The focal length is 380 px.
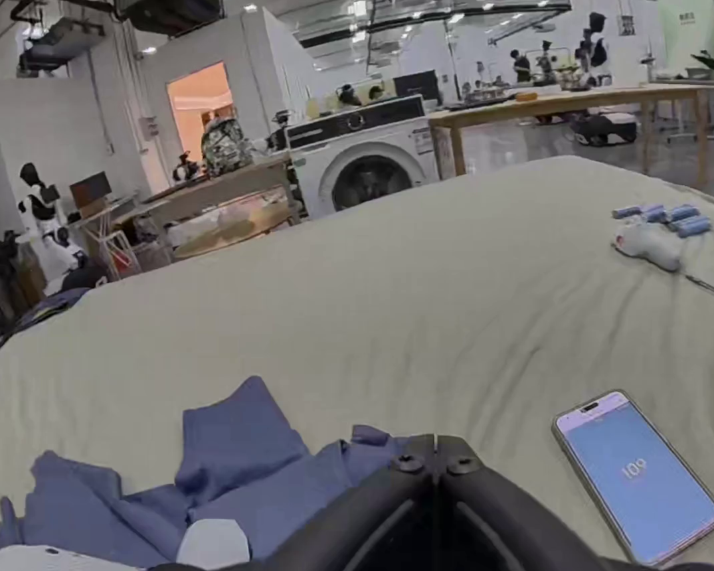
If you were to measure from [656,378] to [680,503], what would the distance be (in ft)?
0.435

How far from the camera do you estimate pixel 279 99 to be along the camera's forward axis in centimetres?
586.7

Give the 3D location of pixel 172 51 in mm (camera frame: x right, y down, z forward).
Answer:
(-3421, -3929, 5417)

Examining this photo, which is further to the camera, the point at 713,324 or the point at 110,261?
the point at 110,261

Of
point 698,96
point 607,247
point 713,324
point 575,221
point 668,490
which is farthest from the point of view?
point 698,96

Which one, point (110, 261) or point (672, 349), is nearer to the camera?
point (672, 349)

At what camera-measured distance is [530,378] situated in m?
0.335

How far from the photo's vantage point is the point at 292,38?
292.86 inches

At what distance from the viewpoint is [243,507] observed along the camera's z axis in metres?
0.299

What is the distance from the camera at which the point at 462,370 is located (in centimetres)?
38.2

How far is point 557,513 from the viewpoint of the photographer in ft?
0.703

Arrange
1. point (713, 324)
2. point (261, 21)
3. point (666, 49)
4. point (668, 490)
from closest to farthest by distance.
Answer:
point (668, 490) → point (713, 324) → point (666, 49) → point (261, 21)

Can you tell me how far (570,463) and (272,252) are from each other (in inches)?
32.90

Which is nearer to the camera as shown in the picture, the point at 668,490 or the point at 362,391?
the point at 668,490

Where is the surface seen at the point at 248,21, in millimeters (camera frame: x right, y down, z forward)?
(-2036, -4336, 5311)

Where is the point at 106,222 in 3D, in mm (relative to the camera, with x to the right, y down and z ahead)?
(-3220, -740, 4192)

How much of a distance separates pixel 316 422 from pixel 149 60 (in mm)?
7455

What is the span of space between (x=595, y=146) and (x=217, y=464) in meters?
4.636

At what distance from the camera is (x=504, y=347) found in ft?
1.270

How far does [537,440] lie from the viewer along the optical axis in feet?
0.902

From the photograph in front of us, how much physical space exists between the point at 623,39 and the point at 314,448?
92.14 inches

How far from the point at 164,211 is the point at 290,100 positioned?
5540mm

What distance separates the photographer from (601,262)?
1.512ft
